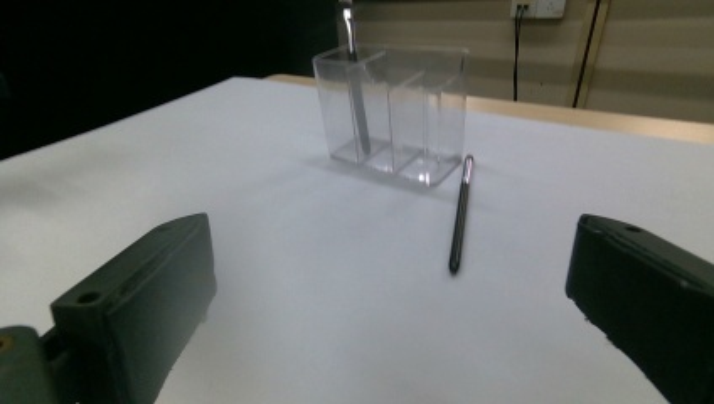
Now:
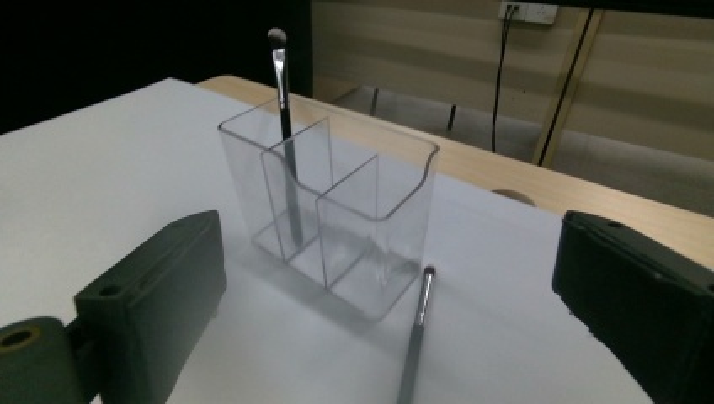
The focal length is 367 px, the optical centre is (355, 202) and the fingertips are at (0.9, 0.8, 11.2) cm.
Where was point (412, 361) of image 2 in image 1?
[463, 202]
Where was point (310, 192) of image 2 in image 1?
[378, 103]
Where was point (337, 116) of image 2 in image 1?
[392, 49]
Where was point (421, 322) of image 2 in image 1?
[467, 182]
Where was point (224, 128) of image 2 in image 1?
[318, 60]
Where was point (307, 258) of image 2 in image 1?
[377, 160]
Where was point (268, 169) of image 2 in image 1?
[352, 81]
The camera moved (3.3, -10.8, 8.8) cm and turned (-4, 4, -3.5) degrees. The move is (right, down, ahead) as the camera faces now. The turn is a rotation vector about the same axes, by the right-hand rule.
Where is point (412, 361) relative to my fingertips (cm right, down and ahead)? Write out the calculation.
Match in image 1: (463, 202)
Lens distortion: small
Corrected for the turn = (463, 202) rotated by (4, -4, 3.5) degrees = (436, 182)
Shift in y = 182 − 361 = -179 px
Pixels from centre = 182 − 202 = -20 px
Depth = (focal length × move down − pixels from centre × move ahead) / shift = (367 × (-10.8) − (-20) × 8.8) / (-179) = (-3963.6 − (-176)) / (-179) = -3787.6 / (-179) = 21.2 cm
Right of the camera ≈ 3.3 cm
Down from the camera ≈ 9.3 cm
Offset = (right, down, depth) − fingertips = (3.3, 9.3, 21.2) − (0.9, 0.8, 11.2) = (2.4, 8.5, 10.0) cm
Is that point where the fingertips would close? no
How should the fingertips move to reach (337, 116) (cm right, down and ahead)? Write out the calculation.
Match in image 1: (392, 49)
Lens distortion: small
Corrected for the turn = (392, 49) rotated by (4, -4, 3.5) degrees = (377, 21)
Shift in y = 21 − 116 = -95 px
Pixels from centre = 21 − 202 = -181 px
Depth = (focal length × move down − pixels from centre × move ahead) / shift = (367 × (-10.8) − (-181) × 8.8) / (-95) = (-3963.6 − (-1592.8)) / (-95) = -2370.8 / (-95) = 25.0 cm
Right of the camera = (x − centre x) × depth / focal length = (337 − 355) × 25.0 / 367 = -1.2 cm
Down from the camera = (y − centre y) × depth / focal length = (116 − 202) × 25.0 / 367 = -5.9 cm
Offset = (right, down, depth) − fingertips = (-1.2, -5.9, 25.0) − (0.9, 0.8, 11.2) = (-2.1, -6.7, 13.8) cm
Is that point where the fingertips would close? no
